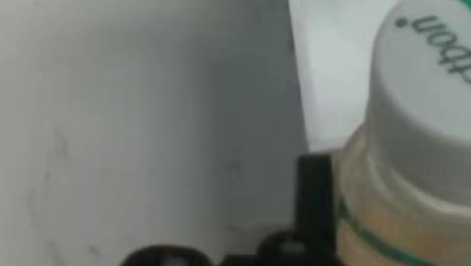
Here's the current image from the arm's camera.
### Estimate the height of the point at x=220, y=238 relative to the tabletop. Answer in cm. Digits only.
0

